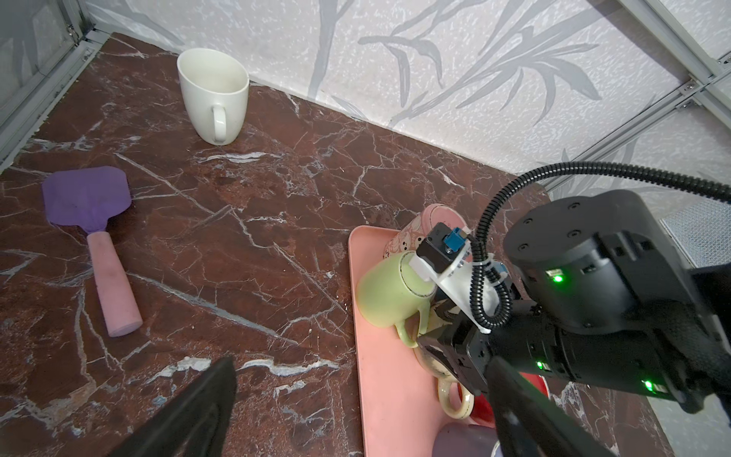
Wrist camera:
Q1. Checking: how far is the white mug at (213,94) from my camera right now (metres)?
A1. around 0.320 m

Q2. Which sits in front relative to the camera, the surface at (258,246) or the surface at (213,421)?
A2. the surface at (213,421)

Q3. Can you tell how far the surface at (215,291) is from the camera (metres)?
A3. around 0.312 m

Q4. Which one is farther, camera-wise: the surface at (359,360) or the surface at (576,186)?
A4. the surface at (576,186)

